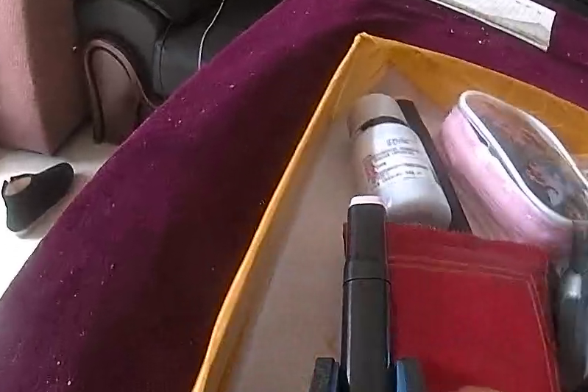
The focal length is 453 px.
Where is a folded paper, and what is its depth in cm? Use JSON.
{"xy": [471, 2], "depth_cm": 43.4}
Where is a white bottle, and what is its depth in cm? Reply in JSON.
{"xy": [398, 160], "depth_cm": 17.7}
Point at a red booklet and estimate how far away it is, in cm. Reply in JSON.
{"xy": [471, 344], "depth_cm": 13.3}
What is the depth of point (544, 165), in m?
0.205
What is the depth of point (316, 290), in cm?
16.2
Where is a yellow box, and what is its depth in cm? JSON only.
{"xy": [243, 277], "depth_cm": 11.6}
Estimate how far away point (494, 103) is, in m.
0.224
